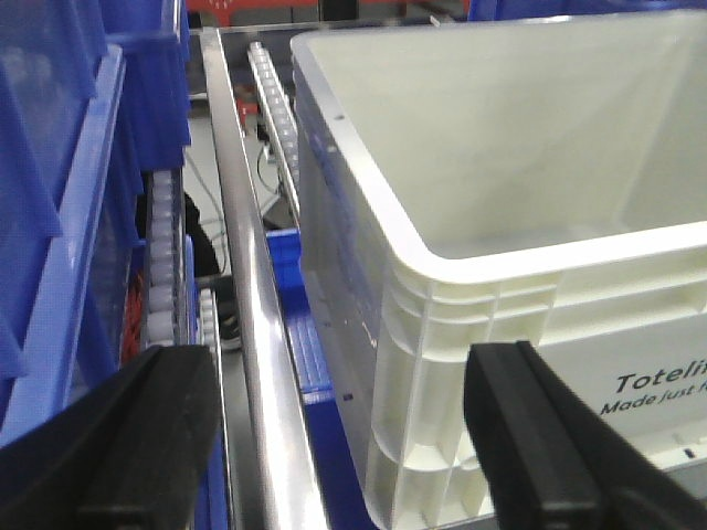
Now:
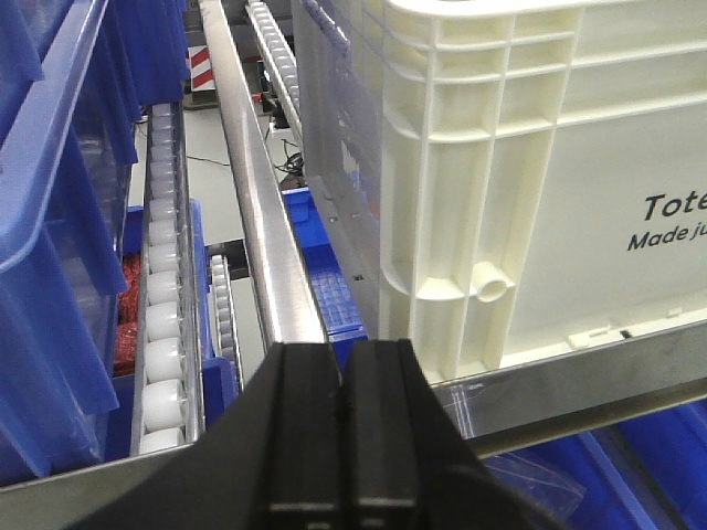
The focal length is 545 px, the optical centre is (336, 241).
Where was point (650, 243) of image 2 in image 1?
[621, 408]
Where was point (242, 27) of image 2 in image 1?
[242, 71]
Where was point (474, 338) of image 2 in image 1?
[455, 489]
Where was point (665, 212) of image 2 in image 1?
[635, 386]
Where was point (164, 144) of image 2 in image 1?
[164, 219]
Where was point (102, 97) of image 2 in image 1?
[109, 197]
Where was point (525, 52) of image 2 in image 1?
[512, 299]
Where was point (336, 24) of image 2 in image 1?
[340, 195]
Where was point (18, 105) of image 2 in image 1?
[38, 273]
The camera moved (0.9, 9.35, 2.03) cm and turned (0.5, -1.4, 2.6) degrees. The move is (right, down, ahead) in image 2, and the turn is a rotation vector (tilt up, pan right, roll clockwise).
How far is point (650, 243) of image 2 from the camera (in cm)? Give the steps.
In image 1: (621, 408)
Lens distortion: small
With the camera's turn undone = (621, 408) rotated by (-0.5, 1.4, -2.6) degrees = (647, 402)
Parallax in y = 402 - 243 = 159 px
Pixels from centre = 402 - 241 = 161 px
Depth = (focal length * move down - pixels from centre * move ahead) / parallax = (545 * 9.35 - 161 * 2.03) / 159 = (5095.75 - 326.83) / 159 = 4768.92 / 159 = 30.0 cm
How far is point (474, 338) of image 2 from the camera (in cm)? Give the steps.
In image 1: (455, 489)
Lens distortion: small
With the camera's turn undone = (455, 489) rotated by (-0.5, 1.4, -2.6) degrees = (481, 490)
Parallax in y = 490 - 338 = 152 px
Pixels from centre = 490 - 241 = 249 px
Depth = (focal length * move down - pixels from centre * move ahead) / parallax = (545 * 9.35 - 249 * 2.03) / 152 = (5095.75 - 505.47) / 152 = 4590.28 / 152 = 30.2 cm
